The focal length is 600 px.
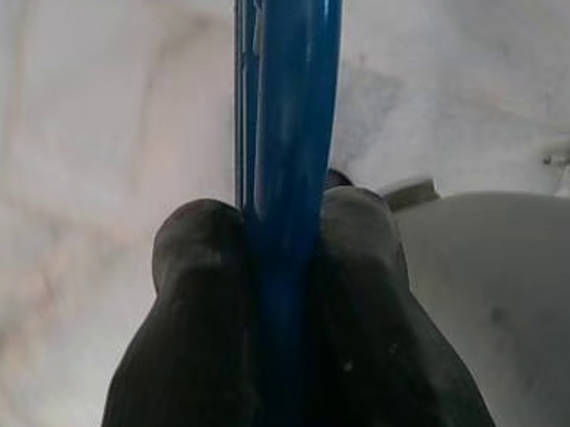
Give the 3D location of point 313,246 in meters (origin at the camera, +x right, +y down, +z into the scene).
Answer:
(0.003, 0.004, 0.077)

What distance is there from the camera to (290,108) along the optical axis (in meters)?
0.068

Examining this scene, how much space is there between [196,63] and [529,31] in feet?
1.082

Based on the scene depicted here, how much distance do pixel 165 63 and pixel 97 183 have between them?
145 millimetres

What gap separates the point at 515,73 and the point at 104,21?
417mm

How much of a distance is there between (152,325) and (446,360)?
0.032 m

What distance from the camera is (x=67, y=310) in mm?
629

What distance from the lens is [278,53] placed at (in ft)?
0.223

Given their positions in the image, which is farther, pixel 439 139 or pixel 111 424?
pixel 439 139

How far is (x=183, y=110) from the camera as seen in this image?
1.984 ft

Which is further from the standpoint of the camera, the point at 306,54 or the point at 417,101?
the point at 417,101

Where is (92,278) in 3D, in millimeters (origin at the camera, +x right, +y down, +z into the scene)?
(-207, 70, 625)

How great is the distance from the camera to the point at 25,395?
0.640 m

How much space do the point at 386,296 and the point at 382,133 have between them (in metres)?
0.556

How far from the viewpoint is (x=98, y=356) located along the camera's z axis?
0.634 meters

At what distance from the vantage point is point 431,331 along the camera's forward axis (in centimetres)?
6.7

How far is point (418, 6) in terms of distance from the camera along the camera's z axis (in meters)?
0.599

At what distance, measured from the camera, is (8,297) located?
629 millimetres

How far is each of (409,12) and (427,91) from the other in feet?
0.262

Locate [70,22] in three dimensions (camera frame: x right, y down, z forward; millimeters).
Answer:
(-223, -199, 597)

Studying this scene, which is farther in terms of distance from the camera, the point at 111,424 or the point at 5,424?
the point at 5,424
